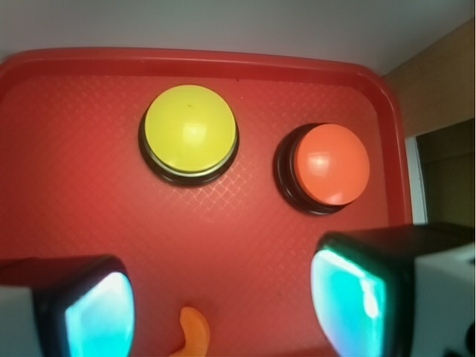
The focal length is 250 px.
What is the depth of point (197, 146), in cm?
18.4
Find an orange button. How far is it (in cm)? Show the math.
Position in the image: (331, 158)
Endpoints: (331, 124), (331, 204)
Apparent size = 204 - 124 = 80 px
Physical size ≈ 6.8 cm
Distance from the camera = focal length * physical size / apparent size = 250 * 6.8 / 80 = 21.2 cm
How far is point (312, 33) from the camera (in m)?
0.201
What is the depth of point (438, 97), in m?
0.203
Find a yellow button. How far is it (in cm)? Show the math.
Position in the image: (189, 126)
Endpoints: (144, 129), (236, 129)
Apparent size = 236 - 144 = 92 px
Physical size ≈ 7.0 cm
Distance from the camera = focal length * physical size / apparent size = 250 * 7.0 / 92 = 19.0 cm
